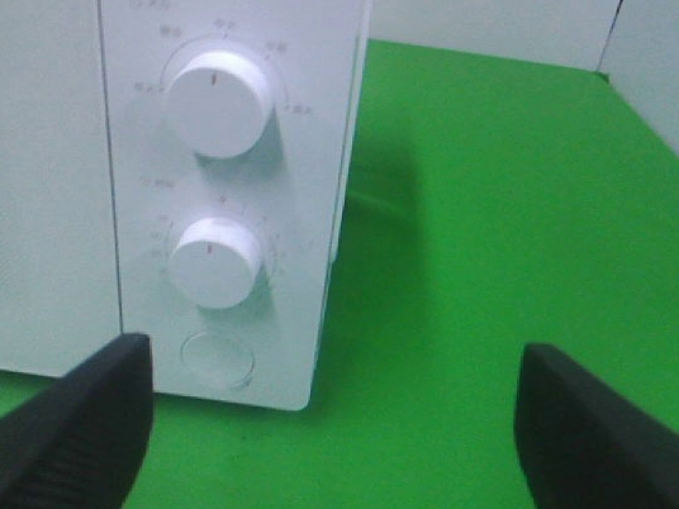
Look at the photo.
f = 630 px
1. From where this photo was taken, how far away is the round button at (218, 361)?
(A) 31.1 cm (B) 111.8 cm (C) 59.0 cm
A
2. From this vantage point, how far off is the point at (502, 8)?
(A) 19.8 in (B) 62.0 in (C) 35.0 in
C
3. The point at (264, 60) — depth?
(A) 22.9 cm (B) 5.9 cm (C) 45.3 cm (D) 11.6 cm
A
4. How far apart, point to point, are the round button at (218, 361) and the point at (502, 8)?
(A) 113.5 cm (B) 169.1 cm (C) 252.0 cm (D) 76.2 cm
D
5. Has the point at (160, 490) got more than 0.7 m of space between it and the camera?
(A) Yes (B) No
B
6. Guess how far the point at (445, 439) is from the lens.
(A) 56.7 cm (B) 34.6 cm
B
